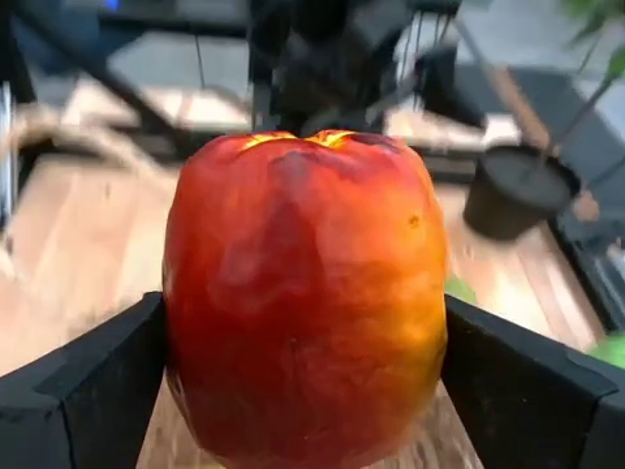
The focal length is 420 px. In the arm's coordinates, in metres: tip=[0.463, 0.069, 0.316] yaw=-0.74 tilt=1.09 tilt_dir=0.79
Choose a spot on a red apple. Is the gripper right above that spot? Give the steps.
Red apple: pixel (304, 282)
Where the gripper would land: (304, 308)
Offset right in the picture ≈ -0.006 m
Offset up in the picture ≈ -0.015 m (measured in the arm's xy plane; from this camera angle, the point appears above the landing spot)
Picture right, in the arm's axes = (cos(yaw), sin(yaw)) = (cos(-0.74), sin(-0.74)) = (0.738, -0.674)
Picture up, in the arm's axes = (-sin(yaw), cos(yaw)) = (0.674, 0.738)
Move = offset right × picture right + offset up × picture up = -0.006 × (0.738, -0.674) + (-0.015) × (0.674, 0.738) = (-0.015, -0.007) m
Target = tip + move = (0.463, 0.069) + (-0.015, -0.007) = (0.448, 0.062) m
Length of the move = √((-0.015)² + (-0.007)²) = 0.017 m
Lined up (within 0.02 m)? 0.017 < 0.02, so yes
